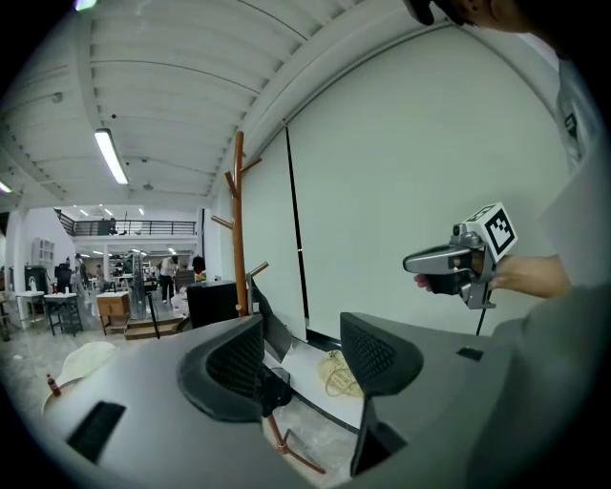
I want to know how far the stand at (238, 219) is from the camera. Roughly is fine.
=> 0.45m.
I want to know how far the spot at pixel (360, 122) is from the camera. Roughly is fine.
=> 0.72m.
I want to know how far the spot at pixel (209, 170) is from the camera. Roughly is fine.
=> 2.19m.
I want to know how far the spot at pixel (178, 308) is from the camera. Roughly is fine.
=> 2.13m.
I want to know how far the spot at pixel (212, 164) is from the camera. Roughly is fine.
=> 2.07m.
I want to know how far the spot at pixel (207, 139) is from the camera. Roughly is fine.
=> 1.53m.
